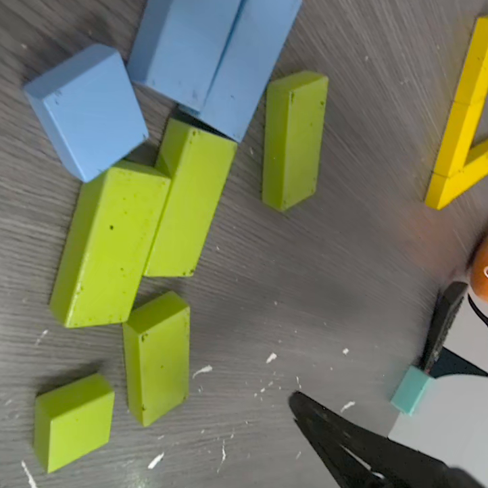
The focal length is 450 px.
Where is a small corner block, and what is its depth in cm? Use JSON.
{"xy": [155, 331], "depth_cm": 20.5}
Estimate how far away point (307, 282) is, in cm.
32.4
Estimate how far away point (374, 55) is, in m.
0.268
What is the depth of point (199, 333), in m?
0.255
